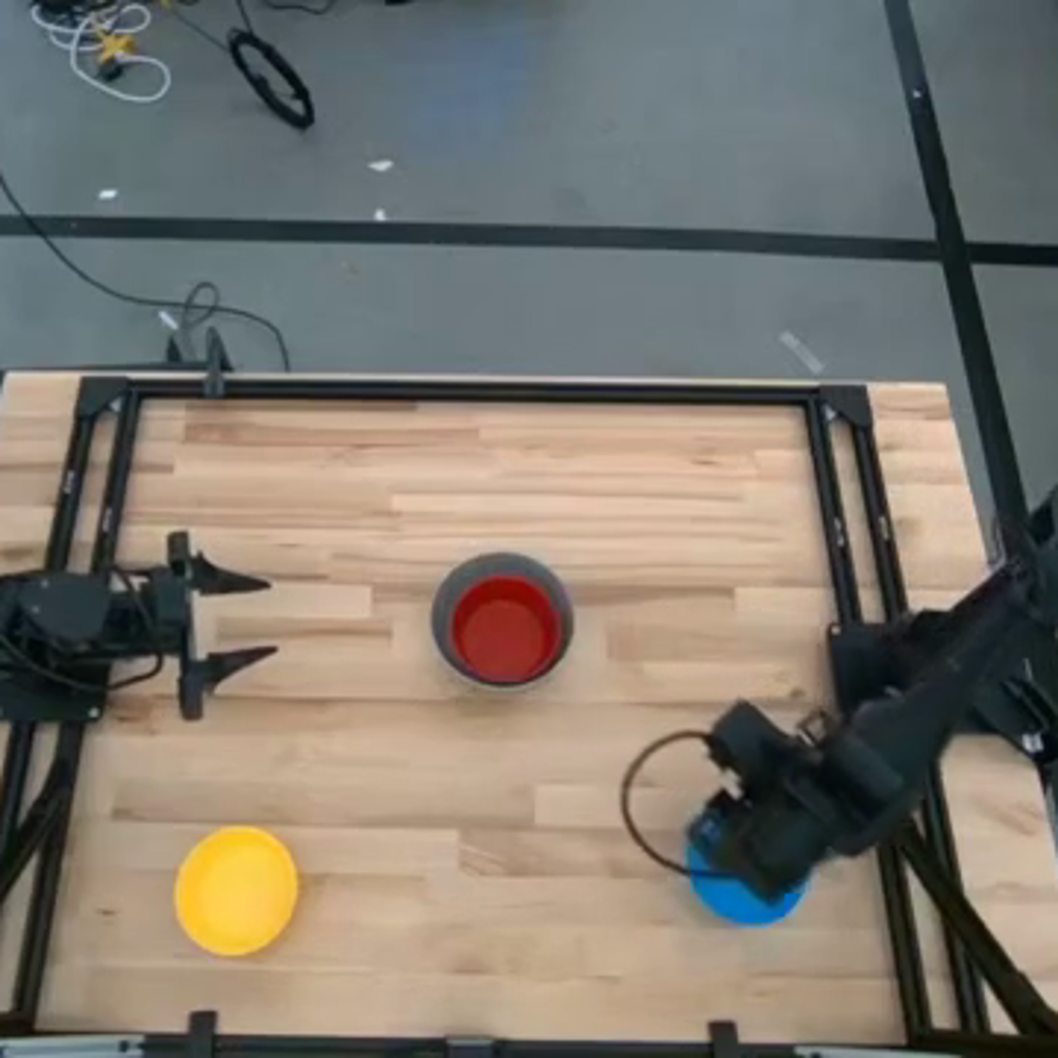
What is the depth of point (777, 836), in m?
0.711
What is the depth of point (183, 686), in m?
0.867
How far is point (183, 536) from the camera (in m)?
0.921
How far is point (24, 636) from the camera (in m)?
0.831
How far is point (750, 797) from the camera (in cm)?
84.0
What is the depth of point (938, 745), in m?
0.659
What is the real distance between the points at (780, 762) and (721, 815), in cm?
6.9
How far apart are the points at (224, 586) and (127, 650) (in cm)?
11.5
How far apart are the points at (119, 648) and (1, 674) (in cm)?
13.7
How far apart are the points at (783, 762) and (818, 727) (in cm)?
7.5
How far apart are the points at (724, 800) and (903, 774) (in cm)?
21.9
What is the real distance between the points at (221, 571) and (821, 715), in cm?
58.9
